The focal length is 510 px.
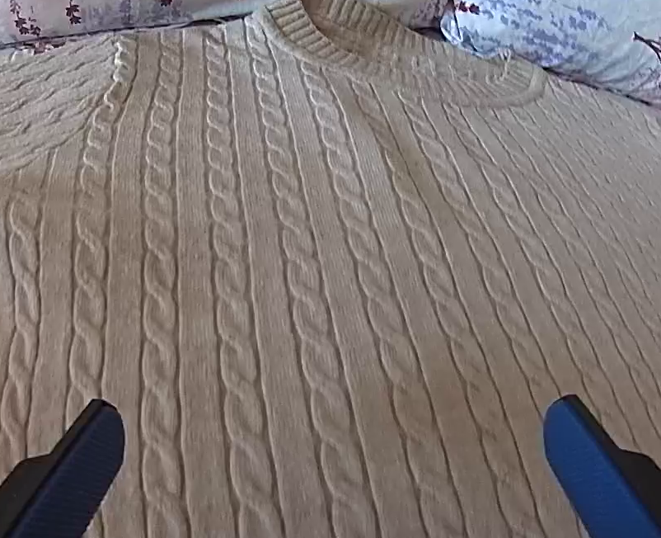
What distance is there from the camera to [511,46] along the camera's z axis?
355 millimetres

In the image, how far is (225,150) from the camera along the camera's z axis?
0.764 feet

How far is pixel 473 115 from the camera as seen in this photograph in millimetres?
301

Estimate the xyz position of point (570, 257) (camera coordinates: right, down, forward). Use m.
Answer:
(0.115, -0.006, 0.224)

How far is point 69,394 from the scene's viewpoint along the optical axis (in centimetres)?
14.3

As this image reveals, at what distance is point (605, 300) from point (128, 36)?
1.017 feet

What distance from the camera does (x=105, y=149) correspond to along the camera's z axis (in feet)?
0.716

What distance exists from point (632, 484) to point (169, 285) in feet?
0.514

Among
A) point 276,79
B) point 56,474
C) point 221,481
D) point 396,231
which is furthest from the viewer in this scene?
point 276,79

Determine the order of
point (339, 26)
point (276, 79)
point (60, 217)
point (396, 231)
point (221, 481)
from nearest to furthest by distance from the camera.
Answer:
point (221, 481), point (60, 217), point (396, 231), point (276, 79), point (339, 26)

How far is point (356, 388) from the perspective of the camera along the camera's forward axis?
6.42 inches

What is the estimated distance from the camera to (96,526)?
12.1cm

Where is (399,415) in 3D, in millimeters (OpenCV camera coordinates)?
(22, 48, 159)

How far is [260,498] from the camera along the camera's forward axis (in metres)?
0.135

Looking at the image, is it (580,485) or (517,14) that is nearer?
(580,485)

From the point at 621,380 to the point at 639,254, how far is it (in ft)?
0.294

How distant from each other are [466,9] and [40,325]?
360 millimetres

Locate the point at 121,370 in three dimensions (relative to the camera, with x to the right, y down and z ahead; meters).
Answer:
(-0.068, 0.033, 0.152)

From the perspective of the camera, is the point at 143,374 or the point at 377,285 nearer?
the point at 143,374

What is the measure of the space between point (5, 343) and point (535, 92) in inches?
14.37

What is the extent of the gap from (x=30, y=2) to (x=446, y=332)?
315 millimetres

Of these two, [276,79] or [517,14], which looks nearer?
[276,79]

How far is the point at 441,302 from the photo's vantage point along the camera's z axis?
0.638 ft
